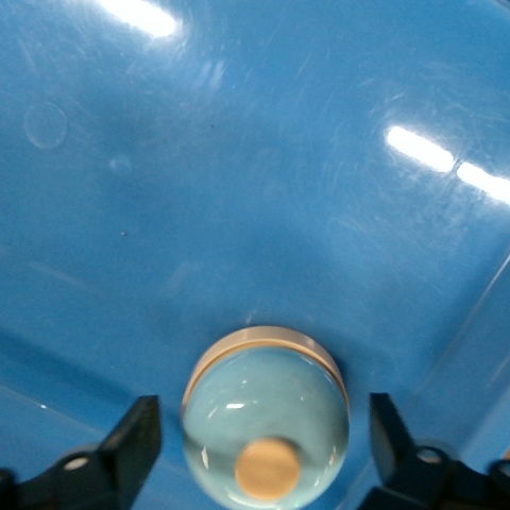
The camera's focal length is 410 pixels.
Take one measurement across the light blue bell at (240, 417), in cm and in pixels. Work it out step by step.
Actual span ≈ 5.8 cm
Edge pixels: (182, 417), (349, 417)
Span in the image = 349 − 182 = 167 px
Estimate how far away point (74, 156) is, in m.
0.150
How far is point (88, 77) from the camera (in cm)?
14.3
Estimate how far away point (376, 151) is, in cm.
14.6
